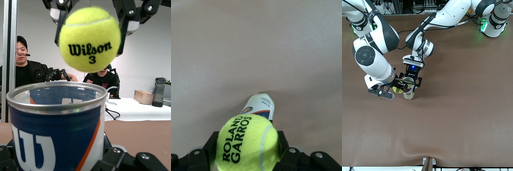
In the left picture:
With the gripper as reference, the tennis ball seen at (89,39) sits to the right.
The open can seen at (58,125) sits 9.1 centimetres from the gripper's fingertips.
